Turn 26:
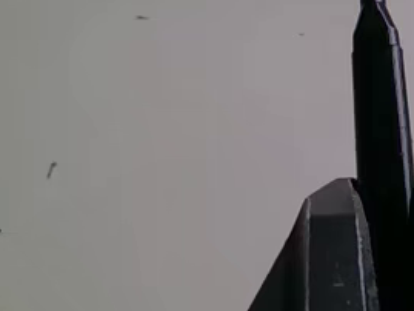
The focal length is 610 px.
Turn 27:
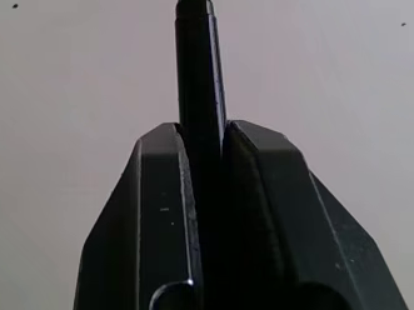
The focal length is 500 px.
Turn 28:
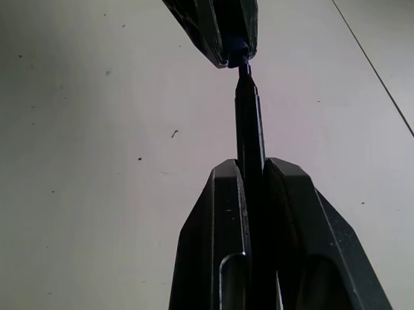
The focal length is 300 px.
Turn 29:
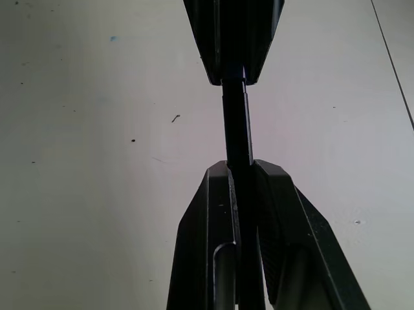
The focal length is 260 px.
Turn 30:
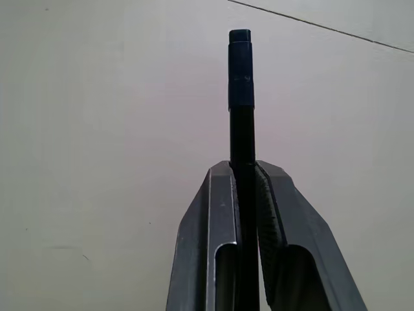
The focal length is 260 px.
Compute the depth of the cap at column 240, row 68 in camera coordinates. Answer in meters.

0.093m

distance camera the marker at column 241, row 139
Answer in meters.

0.091m

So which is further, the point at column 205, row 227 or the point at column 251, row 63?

the point at column 251, row 63

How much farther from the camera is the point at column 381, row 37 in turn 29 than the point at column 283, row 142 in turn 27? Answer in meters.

0.145m

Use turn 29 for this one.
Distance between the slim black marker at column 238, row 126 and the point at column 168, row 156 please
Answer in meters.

0.068m

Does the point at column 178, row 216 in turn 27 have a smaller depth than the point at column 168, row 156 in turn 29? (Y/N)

Y

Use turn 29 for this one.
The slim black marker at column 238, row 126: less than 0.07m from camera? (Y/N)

N

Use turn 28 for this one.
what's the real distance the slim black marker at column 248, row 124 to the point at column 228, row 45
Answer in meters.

0.031m

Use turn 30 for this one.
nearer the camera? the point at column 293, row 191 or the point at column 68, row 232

the point at column 293, row 191

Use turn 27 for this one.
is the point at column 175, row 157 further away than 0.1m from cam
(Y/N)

N

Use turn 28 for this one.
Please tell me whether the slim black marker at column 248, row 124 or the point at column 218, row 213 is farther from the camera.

the slim black marker at column 248, row 124

